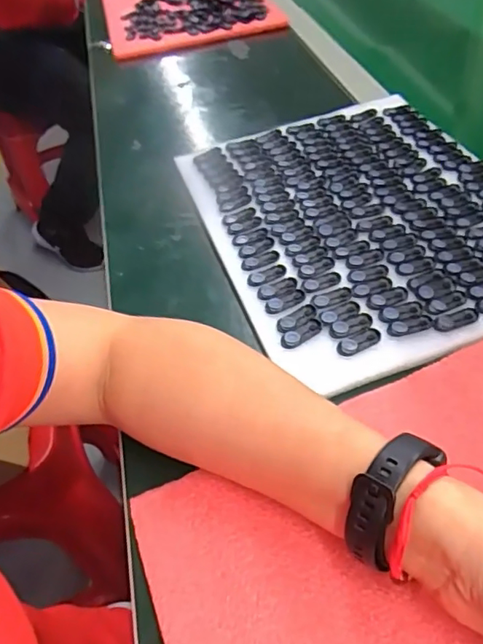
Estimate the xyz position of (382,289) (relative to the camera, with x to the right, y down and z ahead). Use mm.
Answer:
(102, -23, 385)

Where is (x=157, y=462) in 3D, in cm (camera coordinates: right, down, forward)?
(-4.8, 8.1, 31.8)

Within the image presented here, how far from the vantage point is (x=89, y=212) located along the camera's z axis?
1554 mm

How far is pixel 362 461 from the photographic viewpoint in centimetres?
23.7

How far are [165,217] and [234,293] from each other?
131 mm

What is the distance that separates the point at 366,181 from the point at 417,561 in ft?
1.144

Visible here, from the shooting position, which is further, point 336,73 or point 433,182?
point 336,73

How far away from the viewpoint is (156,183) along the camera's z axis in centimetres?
55.1

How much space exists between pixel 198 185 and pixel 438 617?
1.359 feet

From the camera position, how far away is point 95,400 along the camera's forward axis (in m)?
0.306

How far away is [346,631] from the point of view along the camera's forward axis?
24.2cm

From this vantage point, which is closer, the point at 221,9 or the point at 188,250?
the point at 188,250

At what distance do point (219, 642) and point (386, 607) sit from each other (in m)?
0.079

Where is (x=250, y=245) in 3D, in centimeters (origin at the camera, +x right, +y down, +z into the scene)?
(0.8, -6.1, 43.9)

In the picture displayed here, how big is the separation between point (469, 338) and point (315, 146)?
0.273 meters

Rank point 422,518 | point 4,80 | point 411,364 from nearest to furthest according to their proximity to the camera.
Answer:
point 422,518, point 411,364, point 4,80

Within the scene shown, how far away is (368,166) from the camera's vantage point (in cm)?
49.8

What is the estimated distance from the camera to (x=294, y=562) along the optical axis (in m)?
0.267

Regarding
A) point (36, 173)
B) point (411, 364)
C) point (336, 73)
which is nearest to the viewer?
point (411, 364)

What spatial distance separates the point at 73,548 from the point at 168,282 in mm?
453

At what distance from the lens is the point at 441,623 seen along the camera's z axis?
9.39 inches

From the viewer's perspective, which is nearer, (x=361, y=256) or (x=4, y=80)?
(x=361, y=256)

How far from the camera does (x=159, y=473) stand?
315mm
